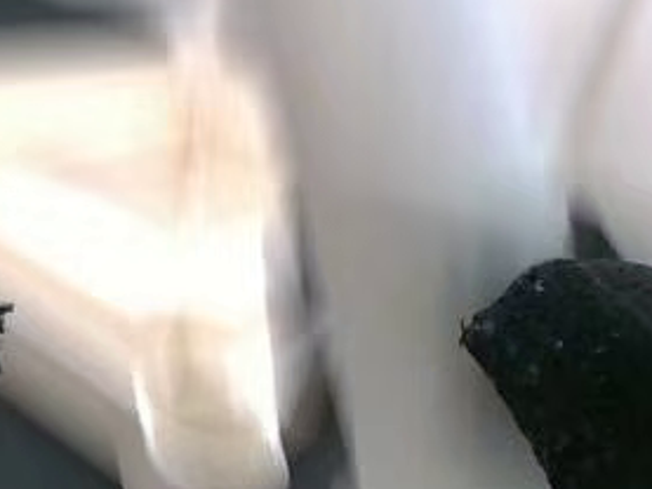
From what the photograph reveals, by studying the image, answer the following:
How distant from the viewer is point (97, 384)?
410mm

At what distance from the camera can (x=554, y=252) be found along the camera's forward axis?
117 mm

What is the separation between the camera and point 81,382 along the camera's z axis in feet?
1.356

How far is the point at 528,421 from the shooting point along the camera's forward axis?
100 millimetres

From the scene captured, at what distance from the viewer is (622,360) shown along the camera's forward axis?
8.4 centimetres
